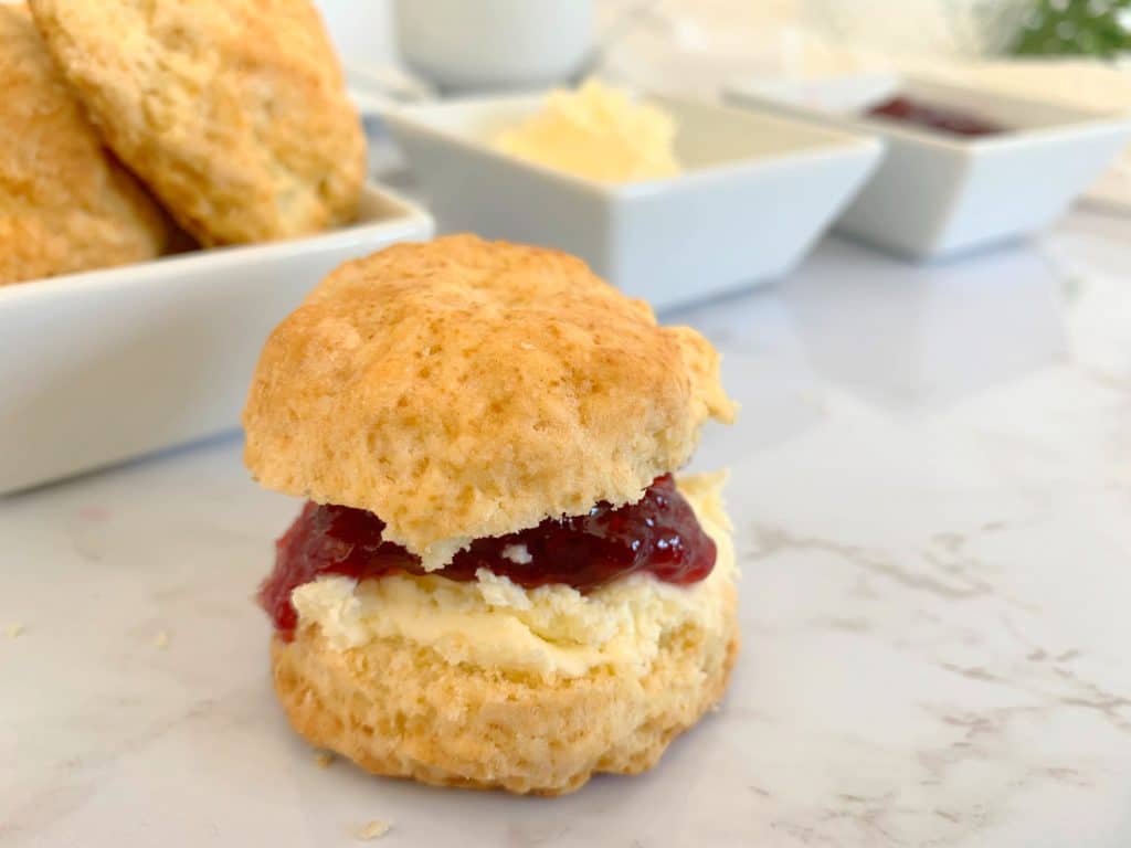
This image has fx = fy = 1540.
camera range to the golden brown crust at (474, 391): 7.9in
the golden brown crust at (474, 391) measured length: 2.5in
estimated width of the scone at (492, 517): 2.5in
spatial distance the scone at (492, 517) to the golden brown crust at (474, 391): 0.7in
